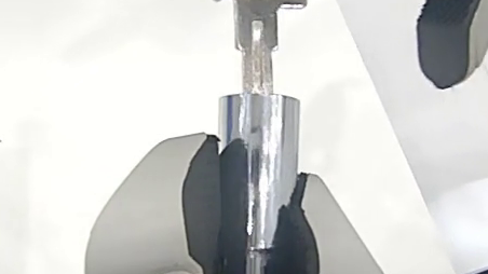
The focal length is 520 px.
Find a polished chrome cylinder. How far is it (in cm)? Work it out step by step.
Location: (259, 126)
Edge pixels: (224, 206), (286, 206)
Apparent size = 286 − 224 = 62 px
Actual size ≈ 1.3 cm
Depth = focal length × actual size ÷ apparent size = 520 × 1.3 ÷ 62 = 10.9 cm
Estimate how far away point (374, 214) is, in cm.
43.6
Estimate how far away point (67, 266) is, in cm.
38.0
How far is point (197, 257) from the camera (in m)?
0.09
